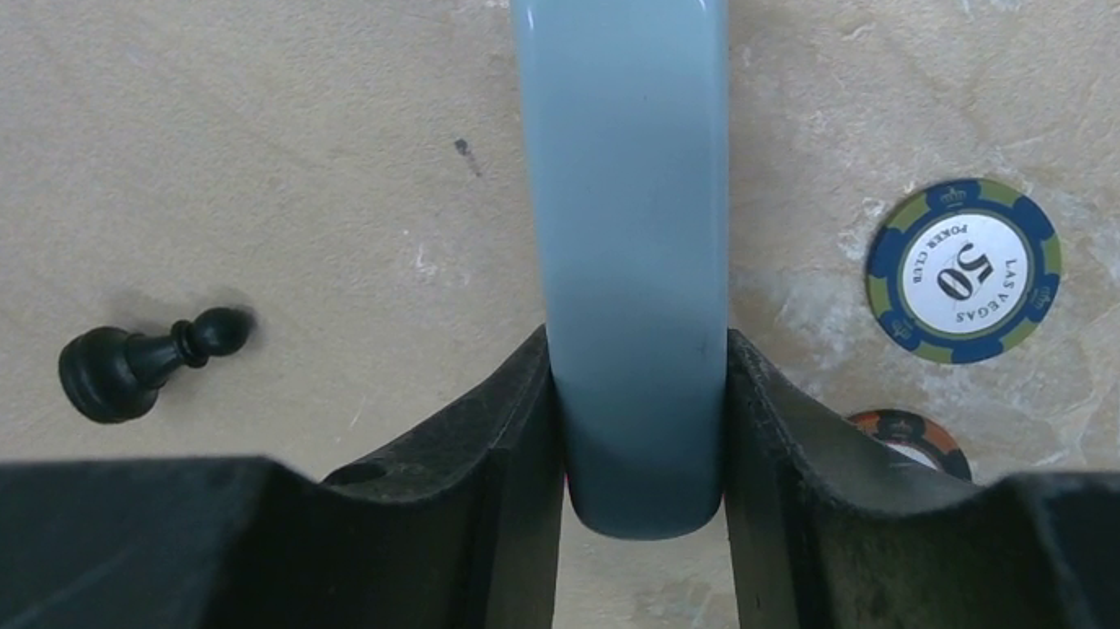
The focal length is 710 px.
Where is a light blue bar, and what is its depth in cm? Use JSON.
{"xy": [620, 0], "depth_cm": 8.7}
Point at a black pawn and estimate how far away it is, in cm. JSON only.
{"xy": [121, 364], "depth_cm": 14.5}
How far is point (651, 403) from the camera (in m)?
0.112
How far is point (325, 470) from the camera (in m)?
0.167
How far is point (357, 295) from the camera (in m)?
0.155
